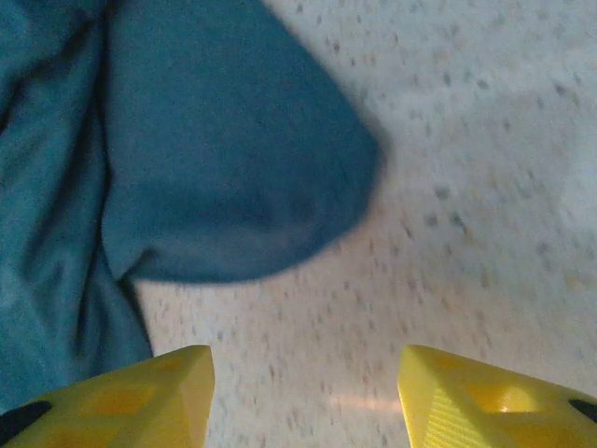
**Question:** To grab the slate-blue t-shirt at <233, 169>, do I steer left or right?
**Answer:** Left.

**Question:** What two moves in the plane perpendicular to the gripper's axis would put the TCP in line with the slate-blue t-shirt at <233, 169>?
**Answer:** Move 2.6 centimeters left and 3.3 centimeters up.

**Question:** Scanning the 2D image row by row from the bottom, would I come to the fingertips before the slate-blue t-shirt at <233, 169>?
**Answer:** Yes.

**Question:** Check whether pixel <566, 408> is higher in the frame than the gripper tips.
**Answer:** No.

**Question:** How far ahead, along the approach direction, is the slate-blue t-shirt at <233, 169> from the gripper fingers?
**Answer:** Around 6.0 centimeters forward.

